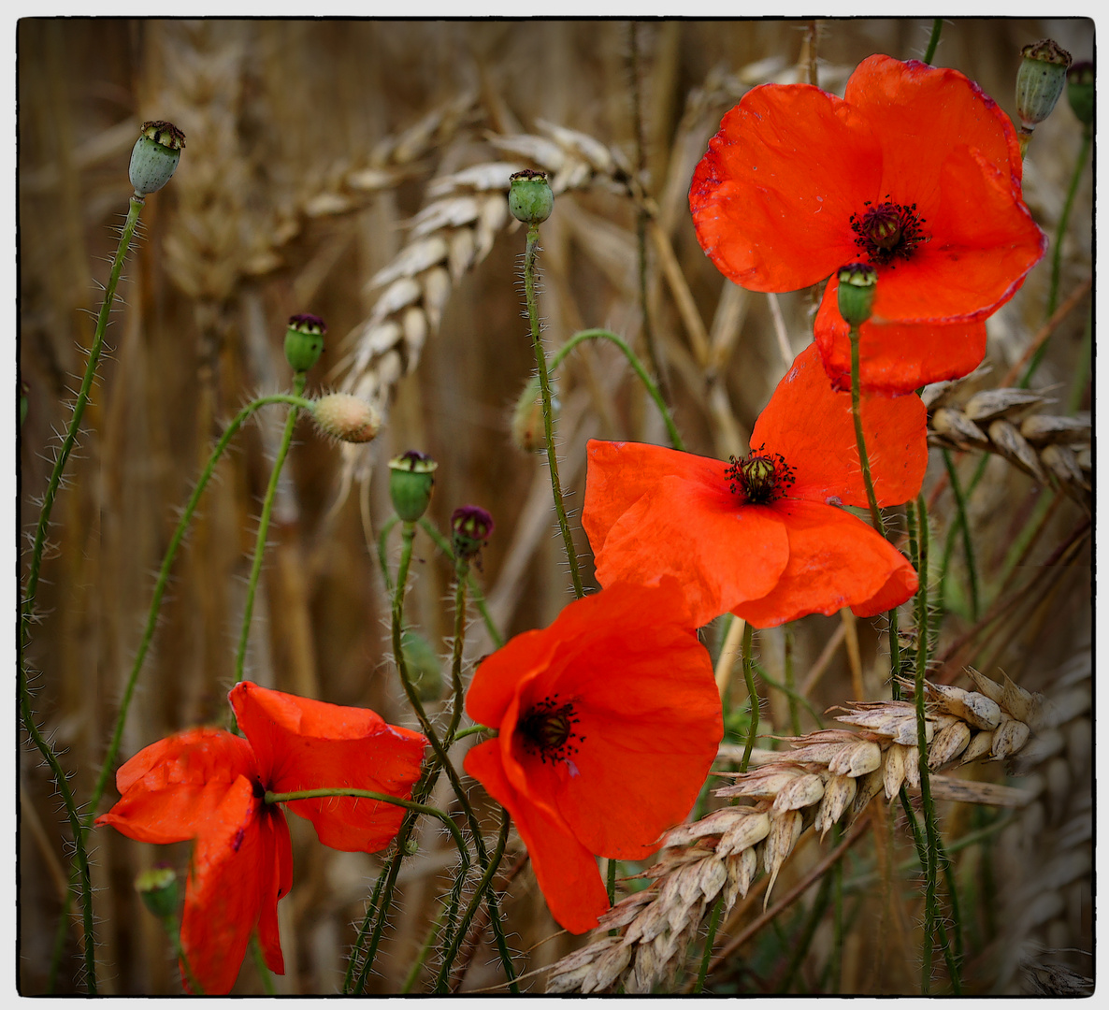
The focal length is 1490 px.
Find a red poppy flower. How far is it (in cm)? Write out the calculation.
Location: (596, 736)
Endpoints: (553, 913), (639, 586)
Apparent size = sqrt((639 - 553)^2 + (913 - 586)^2) = 338 px
Actual size: about 6.5 cm
Depth = focal length * actual size / apparent size = 1490 * 6.5 / 338 = 28.7 cm
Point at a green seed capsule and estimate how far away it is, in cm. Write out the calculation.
Location: (155, 156)
Endpoints: (140, 196), (167, 123)
Apparent size = sqrt((167 - 140)^2 + (196 - 123)^2) = 78 px
Actual size: about 1.5 cm
Depth = focal length * actual size / apparent size = 1490 * 1.5 / 78 = 28.7 cm
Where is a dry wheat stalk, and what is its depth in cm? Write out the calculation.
Location: (787, 812)
Endpoints: (548, 985), (1009, 683)
Apparent size = sqrt((1009 - 548)^2 + (985 - 683)^2) = 551 px
Actual size: about 10.6 cm
Depth = focal length * actual size / apparent size = 1490 * 10.6 / 551 = 28.7 cm
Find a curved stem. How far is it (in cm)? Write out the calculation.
Location: (547, 411)
Endpoints: (530, 227), (577, 597)
Apparent size = sqrt((577 - 530)^2 + (597 - 227)^2) = 373 px
Actual size: about 7.4 cm
Depth = focal length * actual size / apparent size = 1490 * 7.4 / 373 = 29.6 cm
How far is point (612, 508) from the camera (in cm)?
29.6
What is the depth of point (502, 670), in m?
0.27
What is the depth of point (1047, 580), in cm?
36.5
